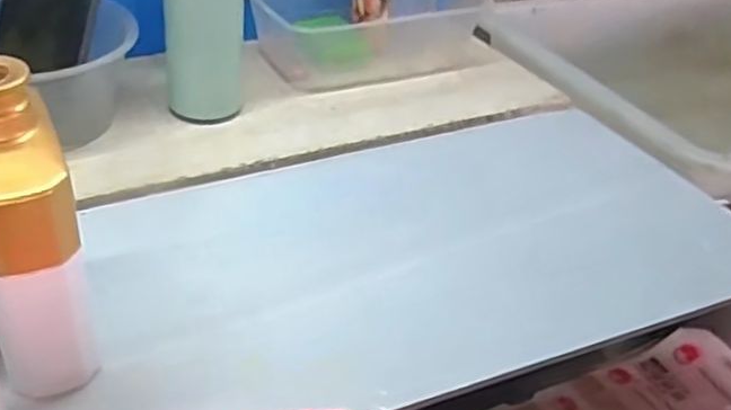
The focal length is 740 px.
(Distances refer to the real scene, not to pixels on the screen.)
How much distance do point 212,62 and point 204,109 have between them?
41mm

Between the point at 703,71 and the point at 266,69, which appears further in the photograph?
the point at 703,71

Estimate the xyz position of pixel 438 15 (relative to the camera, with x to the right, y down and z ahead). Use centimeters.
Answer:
(6.6, -18.1, 74.8)

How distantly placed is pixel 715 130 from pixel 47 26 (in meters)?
0.821

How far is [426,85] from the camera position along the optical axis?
73.3cm

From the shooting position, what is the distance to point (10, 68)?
13.20 inches

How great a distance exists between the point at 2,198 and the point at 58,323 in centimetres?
7.8

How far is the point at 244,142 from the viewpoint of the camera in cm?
58.9

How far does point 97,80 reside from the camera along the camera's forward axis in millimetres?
570

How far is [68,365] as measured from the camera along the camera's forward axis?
0.372m

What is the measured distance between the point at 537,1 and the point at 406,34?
0.273 metres

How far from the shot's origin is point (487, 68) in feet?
2.499

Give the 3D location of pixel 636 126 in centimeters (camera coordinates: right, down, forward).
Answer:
(23.8, -6.7, 71.1)

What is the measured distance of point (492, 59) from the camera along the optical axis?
0.775m

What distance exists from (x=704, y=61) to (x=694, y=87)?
0.059 meters

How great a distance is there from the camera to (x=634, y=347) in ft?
2.143

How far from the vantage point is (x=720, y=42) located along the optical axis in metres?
1.099

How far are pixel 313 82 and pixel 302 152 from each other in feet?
0.363

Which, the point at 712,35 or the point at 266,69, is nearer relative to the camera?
the point at 266,69

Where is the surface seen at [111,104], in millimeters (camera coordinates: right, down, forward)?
(-209, -82, 591)
